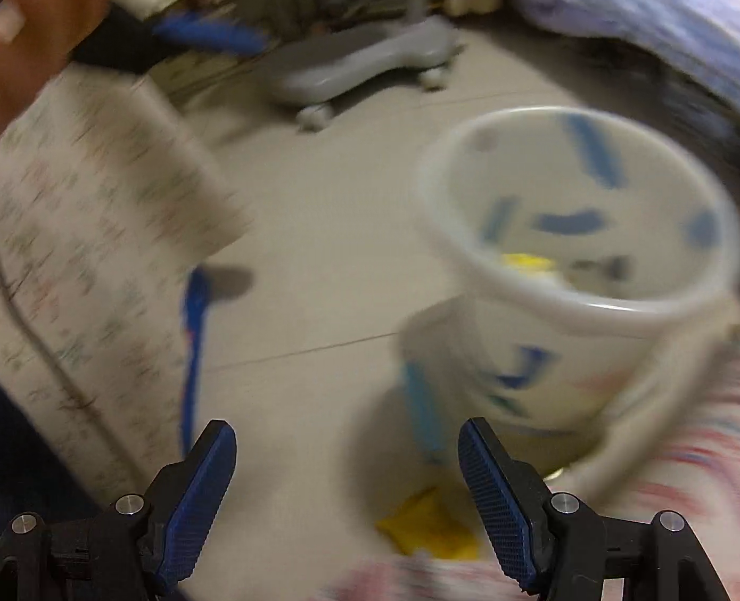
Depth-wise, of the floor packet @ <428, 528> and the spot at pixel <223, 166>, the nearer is the floor packet @ <428, 528>.
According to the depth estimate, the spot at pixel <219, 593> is 15 in from the camera.
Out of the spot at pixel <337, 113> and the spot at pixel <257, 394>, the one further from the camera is the spot at pixel <337, 113>.
